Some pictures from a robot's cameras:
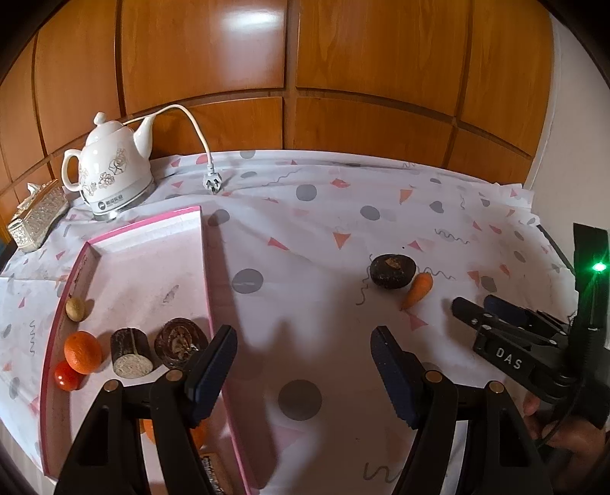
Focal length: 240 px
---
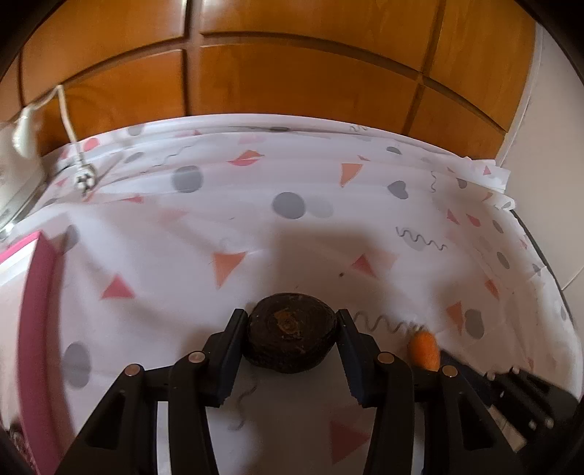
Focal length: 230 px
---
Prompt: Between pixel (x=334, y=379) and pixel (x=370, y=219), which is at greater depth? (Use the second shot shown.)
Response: pixel (x=370, y=219)

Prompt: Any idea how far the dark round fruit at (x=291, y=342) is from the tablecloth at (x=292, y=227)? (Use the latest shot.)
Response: 106 millimetres

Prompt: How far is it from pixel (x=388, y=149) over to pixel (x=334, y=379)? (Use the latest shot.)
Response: 338 millimetres

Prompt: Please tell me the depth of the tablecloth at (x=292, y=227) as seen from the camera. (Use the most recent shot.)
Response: 181 millimetres

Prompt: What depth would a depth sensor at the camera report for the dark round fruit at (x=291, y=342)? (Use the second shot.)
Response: 95 millimetres

